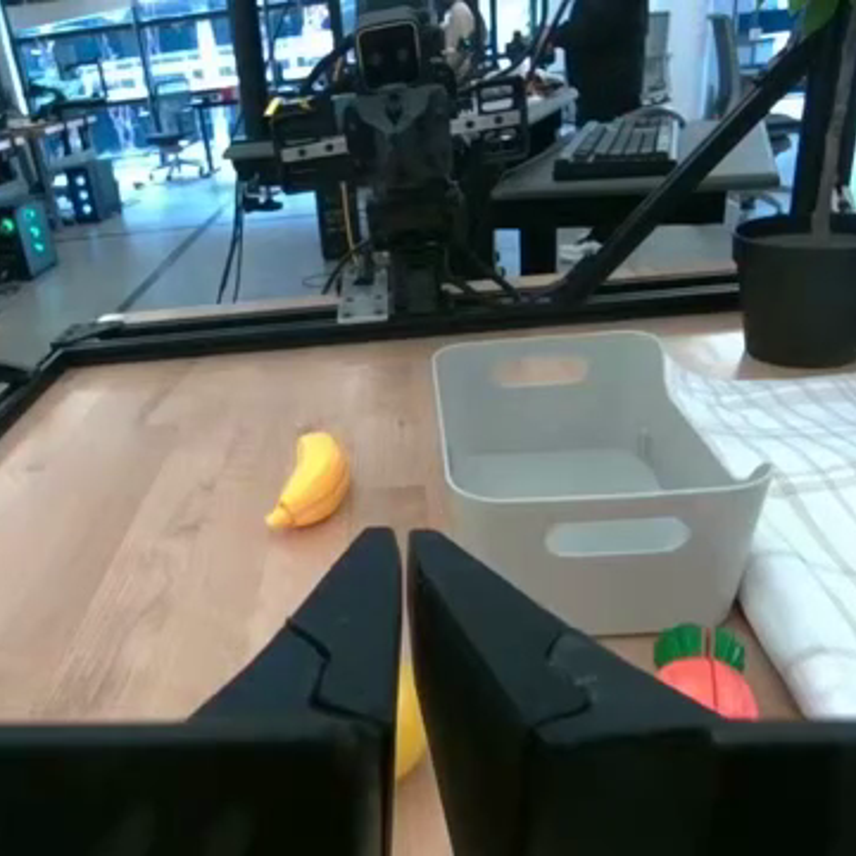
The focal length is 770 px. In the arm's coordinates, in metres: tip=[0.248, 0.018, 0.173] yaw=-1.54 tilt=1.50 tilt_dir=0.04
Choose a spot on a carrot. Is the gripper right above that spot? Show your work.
Carrot: at (709, 674)
Spot straight below the gripper: below the picture
Offset right in the picture ≈ 0.109 m
Offset up in the picture ≈ 0.129 m
Picture right, in the arm's axes = (cos(yaw), sin(yaw)) = (cos(-1.54), sin(-1.54)) = (0.031, -1.000)
Picture up, in the arm's axes = (-sin(yaw), cos(yaw)) = (1.000, 0.031)
Move = offset right × picture right + offset up × picture up = 0.109 × (0.031, -1.000) + 0.129 × (1.000, 0.031) = (0.132, -0.105) m
Target = tip + move = (0.248, 0.018) + (0.132, -0.105) = (0.380, -0.087) m
Distance to move = √(0.132² + (-0.105)²) = 0.169 m
Lined up (within 0.02 m)? 0.169 ≥ 0.02, so no
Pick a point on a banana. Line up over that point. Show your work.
Banana: at (310, 479)
Spot straight below the gripper: below the picture
Offset right in the picture ≈ -0.045 m
Offset up in the picture ≈ 0.323 m
Picture right, in the arm's axes = (cos(yaw), sin(yaw)) = (cos(-1.54), sin(-1.54)) = (0.031, -1.000)
Picture up, in the arm's axes = (-sin(yaw), cos(yaw)) = (1.000, 0.031)
Move = offset right × picture right + offset up × picture up = -0.045 × (0.031, -1.000) + 0.323 × (1.000, 0.031) = (0.322, 0.055) m
Target = tip + move = (0.248, 0.018) + (0.322, 0.055) = (0.570, 0.073) m
Distance to move = √(0.322² + 0.055²) = 0.327 m
Lined up before moving (within 0.02 m)? 0.327 ≥ 0.02, so no
